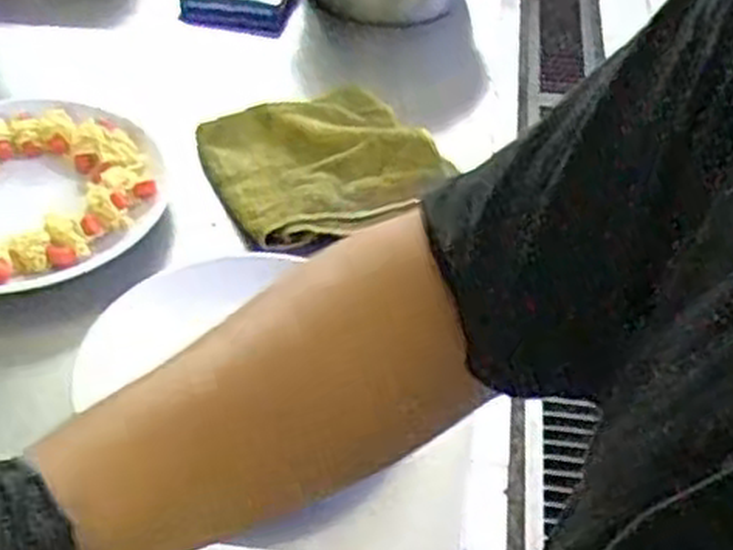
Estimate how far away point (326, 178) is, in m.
0.858
